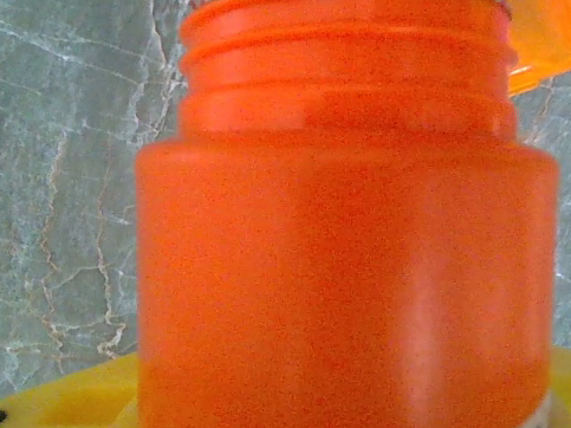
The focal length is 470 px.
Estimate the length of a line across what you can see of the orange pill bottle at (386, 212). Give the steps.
Physical size ≈ 5.3 cm
Endpoints: (137, 212), (556, 212)
Apparent size = 556 - 137 = 419 px
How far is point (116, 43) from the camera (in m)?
0.11
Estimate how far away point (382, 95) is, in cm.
5.1
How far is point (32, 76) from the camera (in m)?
0.11
